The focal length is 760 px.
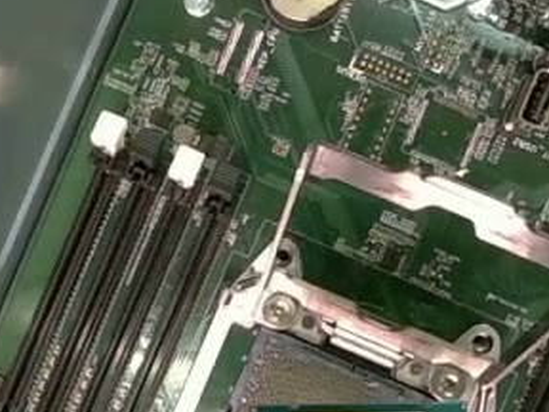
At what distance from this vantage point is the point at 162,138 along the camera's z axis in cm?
18.3

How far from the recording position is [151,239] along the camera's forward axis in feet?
0.644

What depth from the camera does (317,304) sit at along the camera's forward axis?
18.6 centimetres

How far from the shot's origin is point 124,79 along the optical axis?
0.199 m

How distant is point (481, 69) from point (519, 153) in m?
0.024

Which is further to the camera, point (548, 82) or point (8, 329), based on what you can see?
point (8, 329)

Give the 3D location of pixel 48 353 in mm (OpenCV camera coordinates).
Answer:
(-59, 39, 199)

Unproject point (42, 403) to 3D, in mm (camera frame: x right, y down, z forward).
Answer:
(-60, 52, 200)

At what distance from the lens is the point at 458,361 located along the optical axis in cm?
18.8

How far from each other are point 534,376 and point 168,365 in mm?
94

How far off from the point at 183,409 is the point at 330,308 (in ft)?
0.159

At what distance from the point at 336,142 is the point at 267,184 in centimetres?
2.1

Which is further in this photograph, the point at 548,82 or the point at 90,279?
the point at 90,279

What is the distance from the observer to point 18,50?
0.157m

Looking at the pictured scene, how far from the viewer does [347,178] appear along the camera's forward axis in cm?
19.2

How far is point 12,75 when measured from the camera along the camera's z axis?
0.159m
